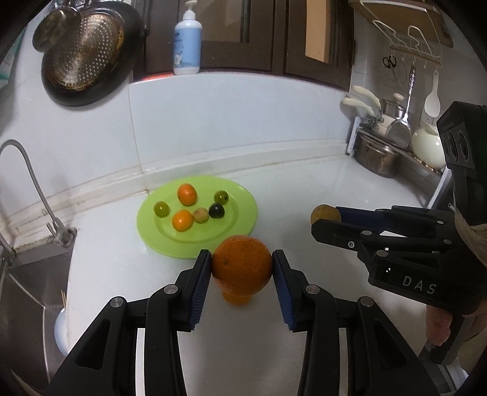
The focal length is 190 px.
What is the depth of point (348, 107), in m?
0.537
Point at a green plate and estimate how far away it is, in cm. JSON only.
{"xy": [158, 233], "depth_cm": 28.5}
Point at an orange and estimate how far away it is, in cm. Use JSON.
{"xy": [242, 260], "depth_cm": 10.6}
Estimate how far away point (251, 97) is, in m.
0.390
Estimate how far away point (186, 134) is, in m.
0.382
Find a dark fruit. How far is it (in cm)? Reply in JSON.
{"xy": [217, 212], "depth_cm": 32.1}
